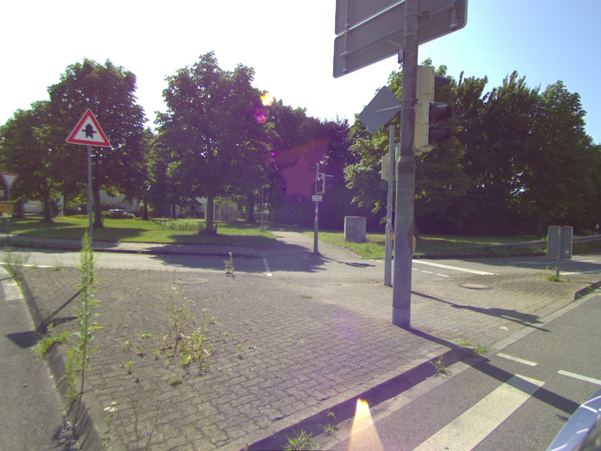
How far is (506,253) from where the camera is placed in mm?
16180

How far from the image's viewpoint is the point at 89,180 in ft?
81.6

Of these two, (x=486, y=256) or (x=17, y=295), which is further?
(x=486, y=256)

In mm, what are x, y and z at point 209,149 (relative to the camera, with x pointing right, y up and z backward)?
(-5153, 4156, -20983)

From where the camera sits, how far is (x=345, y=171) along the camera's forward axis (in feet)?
69.9

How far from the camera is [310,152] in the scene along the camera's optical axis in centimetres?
3643

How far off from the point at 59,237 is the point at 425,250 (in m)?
18.2

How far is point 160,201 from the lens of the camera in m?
41.4

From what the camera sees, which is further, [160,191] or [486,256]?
[160,191]

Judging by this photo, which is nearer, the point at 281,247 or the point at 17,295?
the point at 17,295

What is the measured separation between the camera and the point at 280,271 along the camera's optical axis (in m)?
10.6

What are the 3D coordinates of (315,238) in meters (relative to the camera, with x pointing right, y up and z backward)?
(0.84, -0.72, -21.62)

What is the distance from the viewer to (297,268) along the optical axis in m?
11.3

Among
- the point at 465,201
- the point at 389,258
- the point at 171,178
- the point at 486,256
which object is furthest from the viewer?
the point at 465,201

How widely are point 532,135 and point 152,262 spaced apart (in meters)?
26.9

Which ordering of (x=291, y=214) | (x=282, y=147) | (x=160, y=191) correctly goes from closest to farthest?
(x=282, y=147) < (x=160, y=191) < (x=291, y=214)

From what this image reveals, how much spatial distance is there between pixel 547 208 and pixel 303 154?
21.0 meters

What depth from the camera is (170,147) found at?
66.1 feet

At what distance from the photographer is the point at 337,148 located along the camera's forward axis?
34.9 meters

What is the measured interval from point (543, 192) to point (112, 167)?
30693mm

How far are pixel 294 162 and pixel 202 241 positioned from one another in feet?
65.4

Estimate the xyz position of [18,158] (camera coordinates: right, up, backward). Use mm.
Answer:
(-24339, 5606, -31719)

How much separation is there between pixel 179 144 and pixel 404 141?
1623 centimetres
